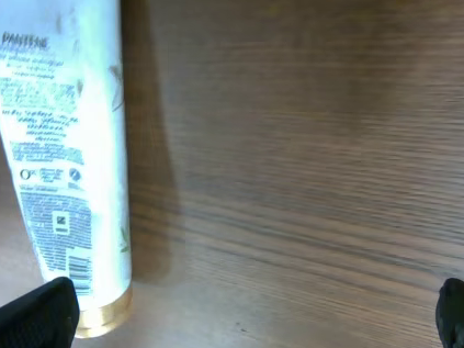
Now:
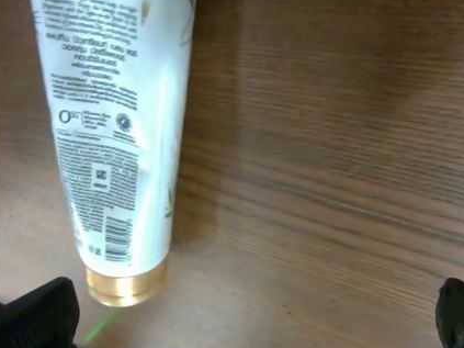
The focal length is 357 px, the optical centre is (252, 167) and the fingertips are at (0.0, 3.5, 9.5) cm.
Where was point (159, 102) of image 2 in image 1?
[102, 157]
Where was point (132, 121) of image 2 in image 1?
[81, 173]
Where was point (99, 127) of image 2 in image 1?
[55, 181]
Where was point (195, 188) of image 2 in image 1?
[147, 224]
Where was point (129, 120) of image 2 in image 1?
[79, 173]
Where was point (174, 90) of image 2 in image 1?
[114, 146]
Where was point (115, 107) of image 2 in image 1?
[66, 163]
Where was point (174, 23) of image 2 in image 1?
[105, 94]
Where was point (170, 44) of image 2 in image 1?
[104, 111]
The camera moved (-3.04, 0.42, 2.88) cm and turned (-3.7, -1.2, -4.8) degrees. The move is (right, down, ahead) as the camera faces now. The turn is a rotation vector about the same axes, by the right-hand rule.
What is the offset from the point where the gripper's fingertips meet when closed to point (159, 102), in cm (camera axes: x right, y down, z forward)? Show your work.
Match in image 1: (102, 157)
Lens distortion: small
Without the rotation = (102, 157) rotated by (3.7, 1.2, 4.8) degrees = (112, 122)
Shift in x = 112 − 159 = -47 px
Pixels from centre = 112 − 252 = -140 px
Depth = (focal length × move right − pixels from centre × move ahead) ÷ shift = (357 × (-3.04) − (-140) × 2.88) ÷ (-47) = (-1085.28 − (-403.2)) ÷ (-47) = -682.08 ÷ (-47) = 14.5 cm
Right of the camera = (x − centre x) × depth ÷ focal length = (159 − 252) × 14.5 ÷ 357 = -3.8 cm
Down from the camera = (y − centre y) × depth ÷ focal length = (102 − 167) × 14.5 ÷ 357 = -2.6 cm
Offset = (right, down, depth) − fingertips = (-3.8, -2.6, 14.5) − (0.0, 3.5, 9.5) = (-3.8, -6.1, 5.0) cm
Would the fingertips close on that exact spot? no
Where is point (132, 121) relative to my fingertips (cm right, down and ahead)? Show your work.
Match in image 1: (81, 173)
Lens distortion: small
Without the rotation = (81, 173) rotated by (3.7, 1.2, 4.8) degrees = (91, 136)
Shift in x = 91 − 132 = -41 px
Pixels from centre = 91 − 252 = -161 px
Depth = (focal length × move right − pixels from centre × move ahead) ÷ shift = (357 × (-3.04) − (-161) × 2.88) ÷ (-41) = (-1085.28 − (-463.68)) ÷ (-41) = -621.6 ÷ (-41) = 15.2 cm
Right of the camera = (x − centre x) × depth ÷ focal length = (132 − 252) × 15.2 ÷ 357 = -5.1 cm
Down from the camera = (y − centre y) × depth ÷ focal length = (121 − 167) × 15.2 ÷ 357 = -2.0 cm
Offset = (right, down, depth) − fingertips = (-5.1, -2.0, 15.2) − (0.0, 3.5, 9.5) = (-5.1, -5.5, 5.7) cm
Would the fingertips close on that exact spot? no
